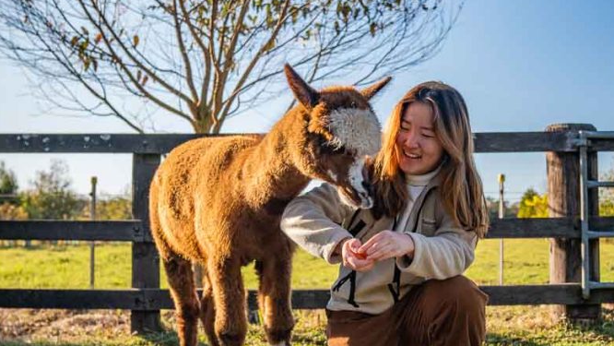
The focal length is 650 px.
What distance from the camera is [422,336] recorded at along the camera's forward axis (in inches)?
121

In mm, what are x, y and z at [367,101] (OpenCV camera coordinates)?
(290, -342, 3117)

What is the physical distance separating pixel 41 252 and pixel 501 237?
1553cm

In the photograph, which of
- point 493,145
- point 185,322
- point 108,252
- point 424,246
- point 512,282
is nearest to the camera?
point 424,246

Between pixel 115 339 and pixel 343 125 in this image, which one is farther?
pixel 115 339

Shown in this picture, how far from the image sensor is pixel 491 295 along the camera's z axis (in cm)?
582

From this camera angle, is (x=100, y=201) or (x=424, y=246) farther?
(x=100, y=201)

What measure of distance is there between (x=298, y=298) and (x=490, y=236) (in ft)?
5.88

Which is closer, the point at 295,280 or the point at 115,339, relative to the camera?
the point at 115,339

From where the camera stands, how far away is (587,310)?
6.01 m

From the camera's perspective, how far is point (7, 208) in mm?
29601

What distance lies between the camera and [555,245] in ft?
20.4

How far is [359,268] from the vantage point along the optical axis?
2.77m

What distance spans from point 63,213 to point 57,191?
154 cm

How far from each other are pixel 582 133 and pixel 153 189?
3.95 m

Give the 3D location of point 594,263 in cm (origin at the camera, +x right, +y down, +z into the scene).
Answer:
(271, 85, 596)

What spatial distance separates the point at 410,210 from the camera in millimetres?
3157

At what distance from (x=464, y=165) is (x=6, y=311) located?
22.2 feet

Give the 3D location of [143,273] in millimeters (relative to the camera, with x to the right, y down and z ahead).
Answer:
(-1508, 933, 6126)

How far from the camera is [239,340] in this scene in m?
3.40

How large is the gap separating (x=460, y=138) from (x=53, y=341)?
4469 millimetres

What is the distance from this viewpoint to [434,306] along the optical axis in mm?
3001

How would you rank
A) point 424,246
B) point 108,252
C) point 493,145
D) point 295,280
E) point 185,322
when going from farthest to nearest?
1. point 108,252
2. point 295,280
3. point 493,145
4. point 185,322
5. point 424,246
